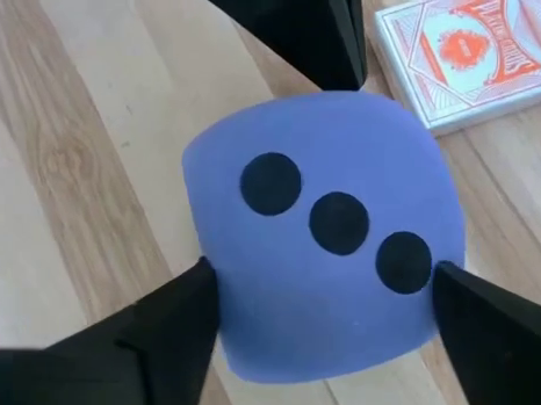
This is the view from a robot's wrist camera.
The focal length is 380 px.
the purple dotted die how wide Answer: ~7.0 centimeters
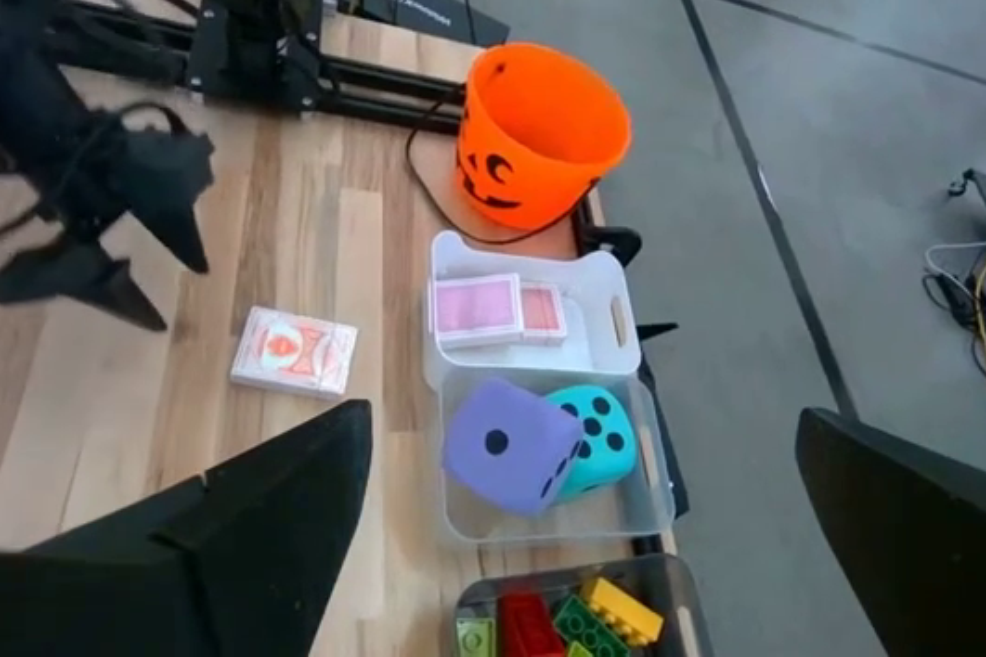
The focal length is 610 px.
the purple die near (513,437) how wide Answer: ~9.0 centimeters
